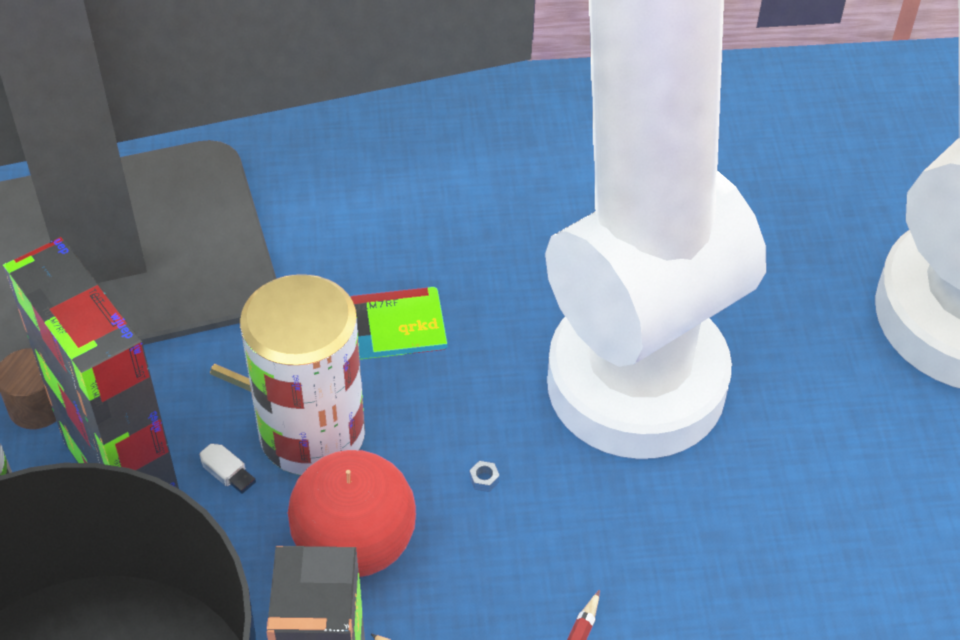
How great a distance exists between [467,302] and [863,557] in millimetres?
308

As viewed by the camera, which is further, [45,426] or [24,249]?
[24,249]

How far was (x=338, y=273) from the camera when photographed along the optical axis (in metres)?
1.07

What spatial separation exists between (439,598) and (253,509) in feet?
0.42

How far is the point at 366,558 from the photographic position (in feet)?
2.91

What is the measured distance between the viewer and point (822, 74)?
3.956 feet

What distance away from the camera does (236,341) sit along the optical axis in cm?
103.6

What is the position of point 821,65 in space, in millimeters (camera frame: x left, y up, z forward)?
(-264, 197, 1212)

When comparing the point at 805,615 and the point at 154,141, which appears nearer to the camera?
the point at 805,615

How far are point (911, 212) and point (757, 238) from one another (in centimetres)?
12.3

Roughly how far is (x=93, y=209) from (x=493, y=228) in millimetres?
275

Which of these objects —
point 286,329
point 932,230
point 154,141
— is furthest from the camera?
point 154,141

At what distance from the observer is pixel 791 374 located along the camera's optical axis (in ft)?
3.36

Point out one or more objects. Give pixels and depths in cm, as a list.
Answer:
- cylinder (25,391): 96.3 cm
- can (303,370): 88.2 cm

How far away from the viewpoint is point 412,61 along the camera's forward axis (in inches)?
40.25

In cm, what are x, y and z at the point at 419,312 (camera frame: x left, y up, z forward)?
(4.1, 0.5, 105.2)

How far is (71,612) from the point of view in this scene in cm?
90.6

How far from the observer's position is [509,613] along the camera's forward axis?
0.91 m
